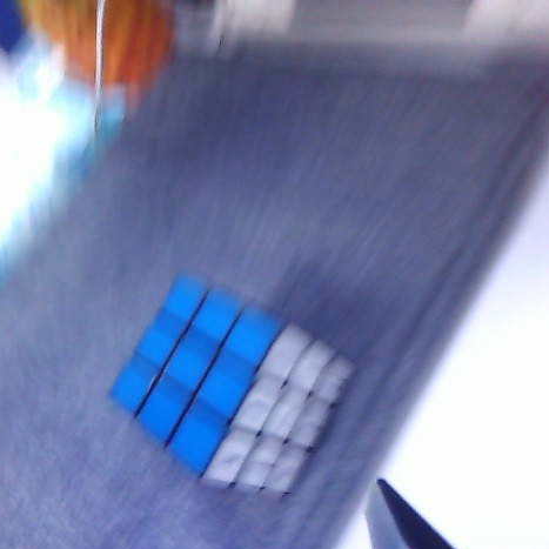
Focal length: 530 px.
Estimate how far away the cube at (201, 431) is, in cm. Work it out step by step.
Actual size: about 1.9 cm
Endpoints: (184, 462), (213, 411)
Size in the image = sqrt((213 - 184)^2 + (462 - 411)^2) = 59 px
Distance from the camera = focal length * actual size / size in the image = 530 * 1.9 / 59 = 17.1 cm
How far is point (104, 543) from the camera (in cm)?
24.0
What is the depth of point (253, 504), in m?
0.214
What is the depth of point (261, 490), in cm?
21.1
